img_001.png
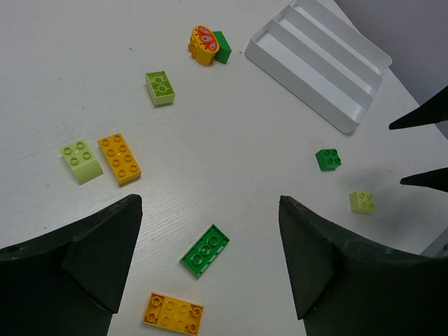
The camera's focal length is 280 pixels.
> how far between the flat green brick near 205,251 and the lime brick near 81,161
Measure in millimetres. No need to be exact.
192
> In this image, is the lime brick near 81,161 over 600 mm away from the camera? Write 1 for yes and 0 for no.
0
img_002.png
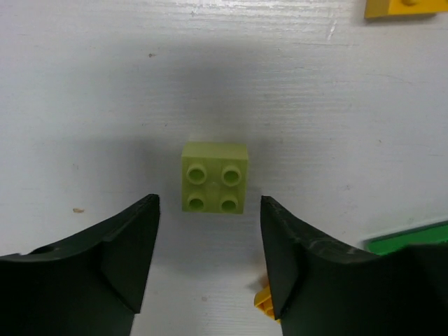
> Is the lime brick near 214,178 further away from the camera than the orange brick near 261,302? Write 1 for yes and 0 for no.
0
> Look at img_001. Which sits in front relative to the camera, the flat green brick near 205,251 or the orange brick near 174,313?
orange brick
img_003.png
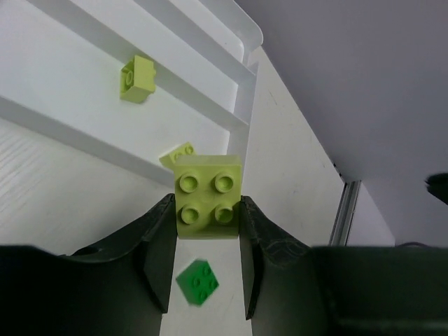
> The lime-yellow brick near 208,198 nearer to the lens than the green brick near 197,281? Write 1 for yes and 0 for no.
1
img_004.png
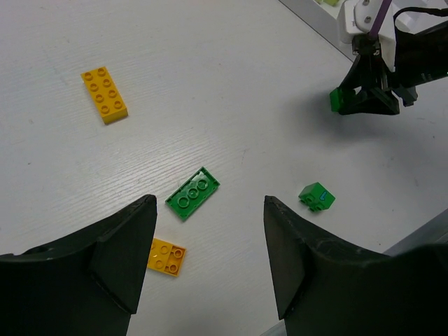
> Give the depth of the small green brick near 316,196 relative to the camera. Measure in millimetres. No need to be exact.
345
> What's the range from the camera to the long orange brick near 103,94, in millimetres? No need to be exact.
332
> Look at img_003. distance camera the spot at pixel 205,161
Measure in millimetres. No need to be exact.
135
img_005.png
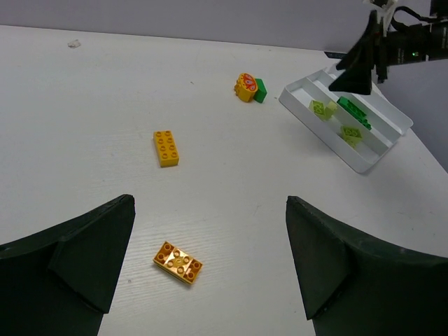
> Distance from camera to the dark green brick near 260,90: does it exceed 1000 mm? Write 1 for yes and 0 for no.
0
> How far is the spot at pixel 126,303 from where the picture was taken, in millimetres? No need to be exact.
353
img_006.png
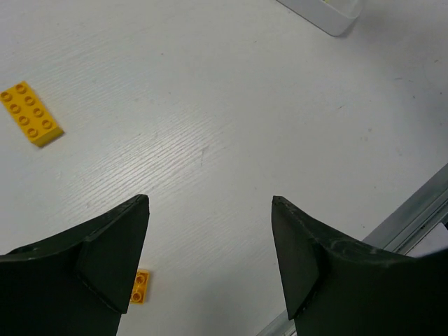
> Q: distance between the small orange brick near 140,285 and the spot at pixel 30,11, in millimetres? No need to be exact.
347
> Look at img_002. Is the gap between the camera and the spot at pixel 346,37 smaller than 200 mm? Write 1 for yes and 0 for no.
1
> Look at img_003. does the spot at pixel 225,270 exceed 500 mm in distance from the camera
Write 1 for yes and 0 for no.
0
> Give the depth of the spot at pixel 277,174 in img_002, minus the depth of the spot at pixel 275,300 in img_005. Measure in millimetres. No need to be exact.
-251
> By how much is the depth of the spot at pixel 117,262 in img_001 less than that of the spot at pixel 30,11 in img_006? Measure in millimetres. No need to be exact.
212
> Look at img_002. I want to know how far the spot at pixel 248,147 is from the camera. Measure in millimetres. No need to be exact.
145
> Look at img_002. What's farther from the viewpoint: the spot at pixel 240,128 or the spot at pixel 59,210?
spot at pixel 59,210
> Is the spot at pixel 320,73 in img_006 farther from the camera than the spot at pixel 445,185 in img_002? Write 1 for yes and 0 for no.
1
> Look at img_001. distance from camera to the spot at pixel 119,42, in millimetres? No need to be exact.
454
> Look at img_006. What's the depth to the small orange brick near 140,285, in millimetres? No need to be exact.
278
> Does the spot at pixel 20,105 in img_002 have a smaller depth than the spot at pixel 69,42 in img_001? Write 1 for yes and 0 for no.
1
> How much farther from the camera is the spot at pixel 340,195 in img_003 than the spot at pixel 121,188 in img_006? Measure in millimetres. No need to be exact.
249
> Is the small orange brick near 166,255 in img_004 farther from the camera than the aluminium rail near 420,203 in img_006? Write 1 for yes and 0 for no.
0
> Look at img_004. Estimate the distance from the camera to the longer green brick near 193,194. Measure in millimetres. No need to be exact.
337
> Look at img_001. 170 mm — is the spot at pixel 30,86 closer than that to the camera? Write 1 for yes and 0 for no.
0
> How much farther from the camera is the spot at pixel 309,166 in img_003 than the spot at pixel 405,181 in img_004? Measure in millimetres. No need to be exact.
77
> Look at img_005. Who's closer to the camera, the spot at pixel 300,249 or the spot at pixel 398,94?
spot at pixel 300,249
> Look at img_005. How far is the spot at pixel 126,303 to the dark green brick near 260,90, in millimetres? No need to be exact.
490
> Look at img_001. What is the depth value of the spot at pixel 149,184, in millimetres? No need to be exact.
375
